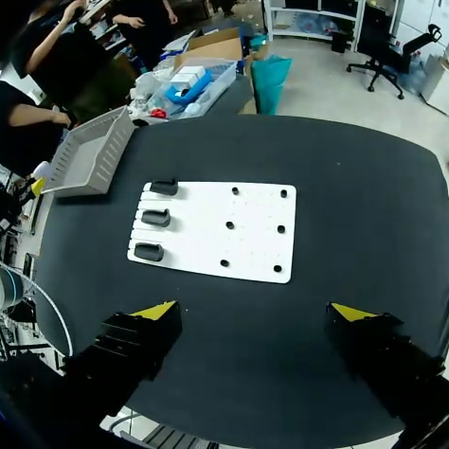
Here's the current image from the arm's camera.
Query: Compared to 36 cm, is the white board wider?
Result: No
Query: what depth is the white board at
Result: It's 31.2 cm away.
